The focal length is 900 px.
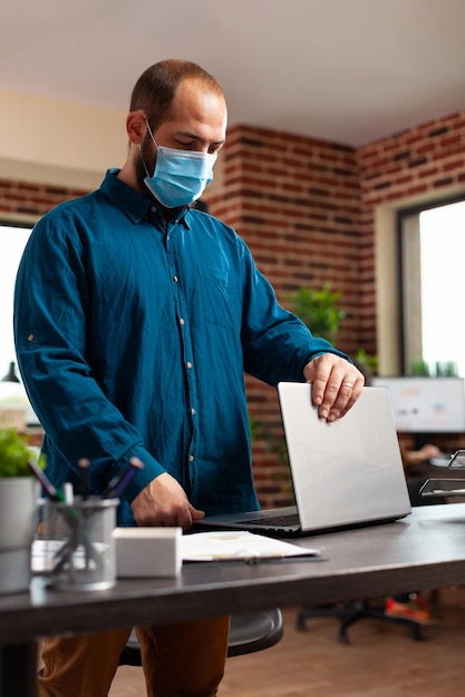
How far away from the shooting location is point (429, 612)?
15.0ft

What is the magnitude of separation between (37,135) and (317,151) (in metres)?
1.88

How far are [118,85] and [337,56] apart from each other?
50.8 inches

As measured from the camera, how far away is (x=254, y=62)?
15.7 feet

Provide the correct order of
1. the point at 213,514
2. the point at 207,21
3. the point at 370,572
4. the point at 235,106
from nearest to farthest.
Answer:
the point at 370,572 < the point at 213,514 < the point at 207,21 < the point at 235,106

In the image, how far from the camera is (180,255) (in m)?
1.75

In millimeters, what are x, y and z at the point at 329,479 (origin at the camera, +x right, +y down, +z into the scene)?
(152, 205, 1401)

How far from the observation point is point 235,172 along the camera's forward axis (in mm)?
5719

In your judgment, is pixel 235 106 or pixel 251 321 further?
pixel 235 106

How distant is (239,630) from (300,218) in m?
4.30

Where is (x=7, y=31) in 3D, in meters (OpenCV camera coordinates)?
(-1.12, -1.58, 4.45)

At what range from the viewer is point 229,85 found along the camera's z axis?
5.11 metres

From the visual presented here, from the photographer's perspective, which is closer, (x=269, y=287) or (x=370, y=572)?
(x=370, y=572)

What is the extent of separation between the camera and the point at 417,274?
615 centimetres

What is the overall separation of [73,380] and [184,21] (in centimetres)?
338

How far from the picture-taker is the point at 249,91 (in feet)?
17.0

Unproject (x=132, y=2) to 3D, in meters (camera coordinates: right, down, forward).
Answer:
(-0.46, -1.60, 4.12)

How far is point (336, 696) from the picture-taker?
3.38 metres

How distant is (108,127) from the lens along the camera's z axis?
5.59 m

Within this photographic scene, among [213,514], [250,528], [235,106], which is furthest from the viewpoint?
[235,106]

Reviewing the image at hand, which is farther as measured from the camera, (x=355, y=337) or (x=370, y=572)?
(x=355, y=337)

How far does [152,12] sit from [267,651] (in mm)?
3029

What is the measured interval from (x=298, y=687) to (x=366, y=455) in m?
2.30
